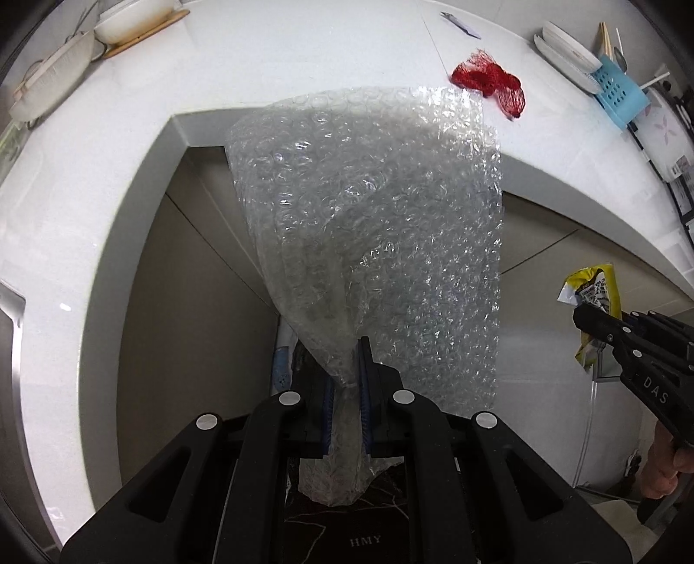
Q1. Which is nearer to us in this shot, pixel (145, 350) or pixel (133, 200)?
A1. Pixel (133, 200) is nearer.

Q2. How far away from the viewer does pixel (550, 191) sit?
A2. The depth is 15.8 centimeters.

Q3. How far away does pixel (179, 207) sit from the point where this was shot?
A3. I'd say 21.0 centimeters.

